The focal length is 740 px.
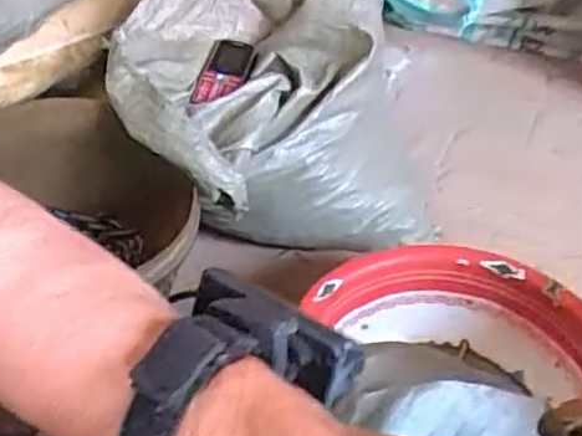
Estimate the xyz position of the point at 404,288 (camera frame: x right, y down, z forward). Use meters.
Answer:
(0.141, 0.088, 0.937)

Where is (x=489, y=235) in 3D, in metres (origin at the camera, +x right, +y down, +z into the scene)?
(0.295, 0.025, 1.123)

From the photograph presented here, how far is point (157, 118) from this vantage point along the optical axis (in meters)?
0.798

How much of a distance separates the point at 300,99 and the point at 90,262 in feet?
2.003

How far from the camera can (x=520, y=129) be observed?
4.231 feet

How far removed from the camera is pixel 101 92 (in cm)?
83.5

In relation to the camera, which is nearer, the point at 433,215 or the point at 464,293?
the point at 464,293

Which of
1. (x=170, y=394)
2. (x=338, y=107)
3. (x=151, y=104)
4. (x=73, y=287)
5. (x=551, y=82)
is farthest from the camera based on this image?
(x=551, y=82)

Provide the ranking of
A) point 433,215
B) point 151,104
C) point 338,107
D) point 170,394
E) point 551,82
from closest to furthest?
point 170,394 → point 151,104 → point 338,107 → point 433,215 → point 551,82

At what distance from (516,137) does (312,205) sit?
494 millimetres

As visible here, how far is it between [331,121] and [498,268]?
0.869 feet

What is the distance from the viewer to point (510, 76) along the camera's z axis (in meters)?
1.432

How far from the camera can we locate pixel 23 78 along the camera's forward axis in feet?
3.004

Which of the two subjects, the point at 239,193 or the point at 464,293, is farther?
the point at 464,293

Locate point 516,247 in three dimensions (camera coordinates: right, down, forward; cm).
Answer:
(32.8, 4.3, 109.8)

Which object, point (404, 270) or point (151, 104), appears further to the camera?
point (404, 270)

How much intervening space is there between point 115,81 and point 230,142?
147 mm

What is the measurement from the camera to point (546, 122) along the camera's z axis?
131.0cm

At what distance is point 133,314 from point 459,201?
958 mm

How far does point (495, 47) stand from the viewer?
59.43 inches

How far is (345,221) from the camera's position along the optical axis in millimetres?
1001

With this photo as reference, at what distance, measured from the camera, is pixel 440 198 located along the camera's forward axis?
1175 millimetres

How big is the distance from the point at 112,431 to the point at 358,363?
0.096 meters
